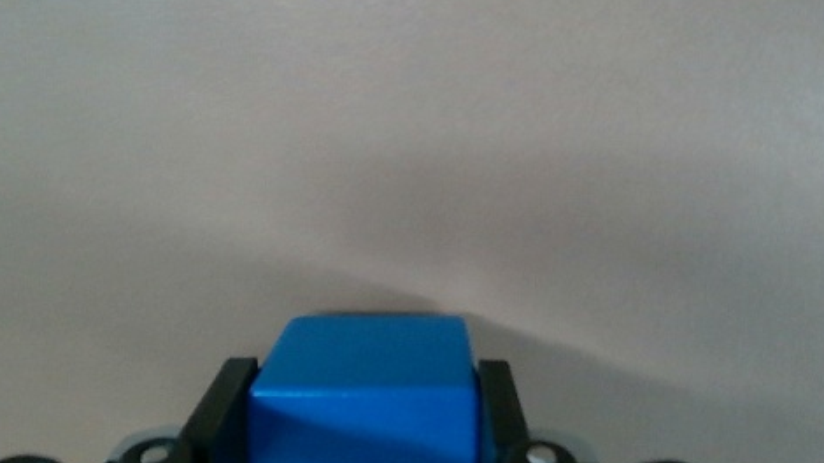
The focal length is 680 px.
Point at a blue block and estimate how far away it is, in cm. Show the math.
Position in the image: (363, 448)
Edge pixels: (248, 441), (523, 441)
Span in pixels = 523 − 248 = 275 px
Real span ≈ 5.4 cm
Depth = focal length × real span / span in pixels = 680 × 5.4 / 275 = 13.4 cm
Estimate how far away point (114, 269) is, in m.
0.19
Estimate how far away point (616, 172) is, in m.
0.18
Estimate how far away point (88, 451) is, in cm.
20.3
